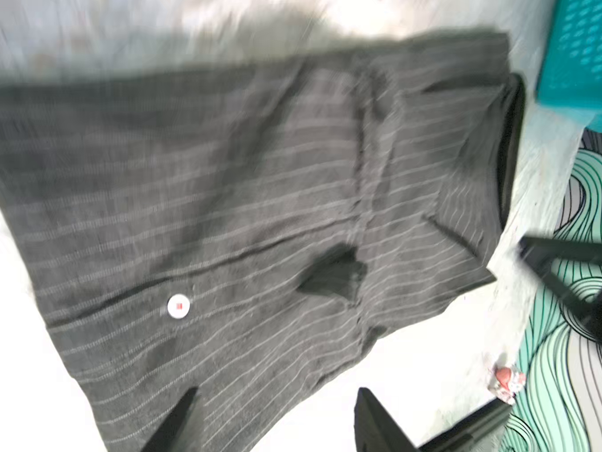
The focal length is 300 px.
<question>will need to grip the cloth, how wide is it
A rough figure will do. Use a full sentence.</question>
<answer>The cloth is approximately 25 cm in width.</answer>
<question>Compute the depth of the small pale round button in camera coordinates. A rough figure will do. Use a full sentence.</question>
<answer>As far as I can tell, the small pale round button is 17 cm from the camera.</answer>
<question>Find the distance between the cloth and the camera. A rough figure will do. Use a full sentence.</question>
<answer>The depth at the cloth is 19 cm.</answer>
